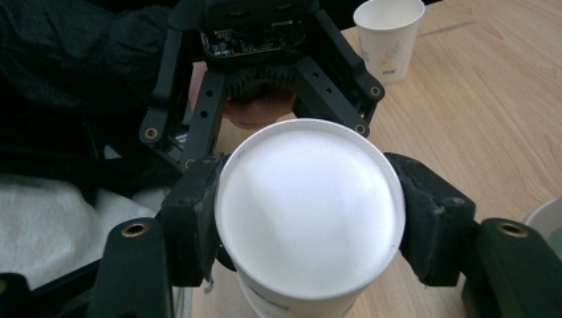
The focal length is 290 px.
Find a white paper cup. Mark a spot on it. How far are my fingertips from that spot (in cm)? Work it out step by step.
Where the fingertips would meet: at (303, 175), depth ≈ 11.2 cm
White paper cup: at (309, 208), depth ≈ 8.1 cm
Forward = object depth - fingertip depth = 8.1 - 11.2 = -3.1 cm
Right of the fingertips ≈ -0.1 cm
Down from the fingertips ≈ 0.8 cm
Total distance = sqrt(forward^2 + right^2 + down^2) = sqrt((-3.1)^2 + (-0.1)^2 + 0.8^2) = 3.2 cm
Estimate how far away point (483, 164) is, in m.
0.264
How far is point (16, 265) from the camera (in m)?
0.207
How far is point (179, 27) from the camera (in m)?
0.134
